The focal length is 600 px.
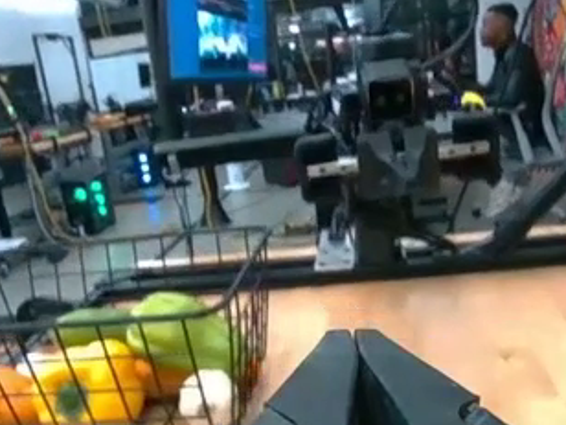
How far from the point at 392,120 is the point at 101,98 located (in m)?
5.68

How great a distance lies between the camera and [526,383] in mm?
458

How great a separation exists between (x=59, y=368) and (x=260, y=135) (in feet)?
3.27

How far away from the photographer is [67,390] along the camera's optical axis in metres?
0.43

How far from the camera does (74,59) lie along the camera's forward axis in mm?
5787

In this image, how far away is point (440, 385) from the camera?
0.257 feet

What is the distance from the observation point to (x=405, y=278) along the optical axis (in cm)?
73.3

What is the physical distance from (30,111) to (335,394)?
5711 mm

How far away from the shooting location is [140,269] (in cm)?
85.9

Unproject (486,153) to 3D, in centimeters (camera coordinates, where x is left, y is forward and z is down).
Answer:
(-19.2, 56.4, -5.5)

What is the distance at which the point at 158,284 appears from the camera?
0.79 meters

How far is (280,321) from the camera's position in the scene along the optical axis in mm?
656

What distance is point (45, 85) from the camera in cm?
556.5

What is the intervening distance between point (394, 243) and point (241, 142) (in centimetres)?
71.3

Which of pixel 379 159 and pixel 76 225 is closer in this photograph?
pixel 379 159

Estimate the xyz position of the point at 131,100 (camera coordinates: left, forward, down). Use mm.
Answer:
(1471, 5954, -1080)

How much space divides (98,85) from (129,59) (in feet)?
1.31

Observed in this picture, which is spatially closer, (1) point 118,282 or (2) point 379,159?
(2) point 379,159

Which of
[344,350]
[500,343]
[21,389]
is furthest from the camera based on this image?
[500,343]

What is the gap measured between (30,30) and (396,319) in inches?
235.89

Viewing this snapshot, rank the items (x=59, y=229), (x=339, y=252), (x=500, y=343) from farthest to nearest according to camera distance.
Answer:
(x=59, y=229) → (x=339, y=252) → (x=500, y=343)

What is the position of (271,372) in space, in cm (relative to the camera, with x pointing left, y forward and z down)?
(1.1, 53.8, 14.7)

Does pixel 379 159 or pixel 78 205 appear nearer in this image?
pixel 379 159
